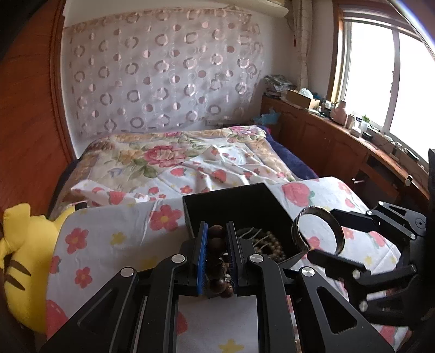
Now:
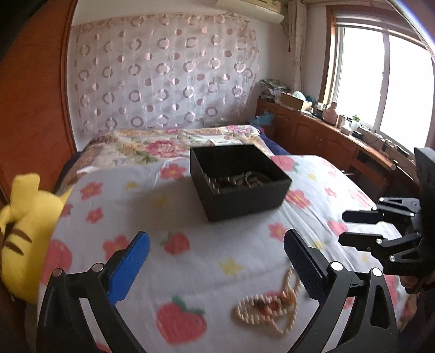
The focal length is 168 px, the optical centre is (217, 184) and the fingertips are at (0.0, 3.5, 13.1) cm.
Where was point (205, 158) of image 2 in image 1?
[202, 206]
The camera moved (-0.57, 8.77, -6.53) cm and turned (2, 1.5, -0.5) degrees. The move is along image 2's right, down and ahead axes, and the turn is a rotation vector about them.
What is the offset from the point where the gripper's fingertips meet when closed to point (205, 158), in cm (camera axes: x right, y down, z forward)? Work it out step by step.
Same point in image 1: (202, 206)
Lens distortion: small
With the camera's turn undone = (202, 206) rotated by (-2, -1.5, 0.5) degrees = (197, 212)
Parallax in y = 212 − 158 = 54 px
Pixels from centre = 212 − 184 = 28 px
Depth = (focal length × move down − pixels from centre × move ahead) ÷ parallax = (168 × 8.77 − 28 × (-6.53)) ÷ 54 = (1473.36 − (-182.84)) ÷ 54 = 1656.2 ÷ 54 = 30.7 cm
Right of the camera = (x − centre x) × depth ÷ focal length = (205 − 217) × 30.7 ÷ 168 = -2.2 cm
Down from the camera = (y − centre y) × depth ÷ focal length = (158 − 184) × 30.7 ÷ 168 = -4.8 cm
Offset = (right, down, depth) − fingertips = (-2.2, -4.8, 30.7) − (0.0, 3.5, 13.1) = (-2.2, -8.3, 17.6) cm
Would closing now pinch that exact spot? no
